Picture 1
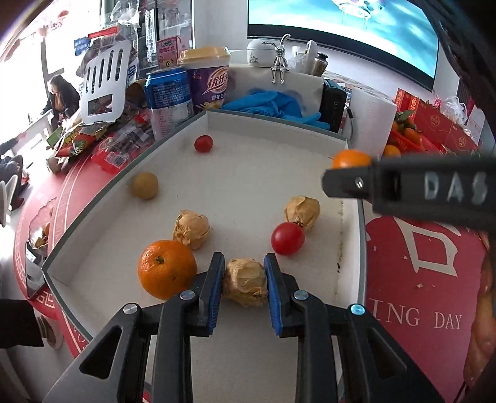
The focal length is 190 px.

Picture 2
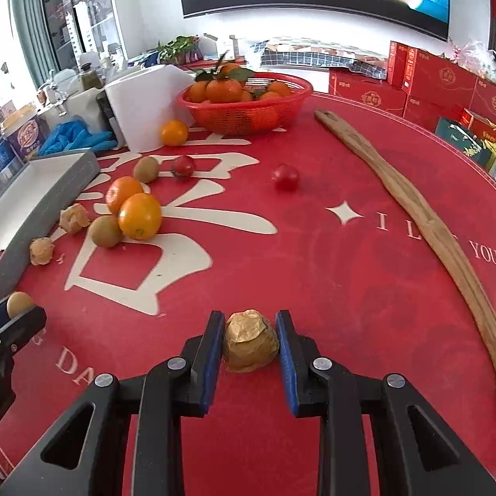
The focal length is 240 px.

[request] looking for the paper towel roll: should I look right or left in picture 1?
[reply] Right
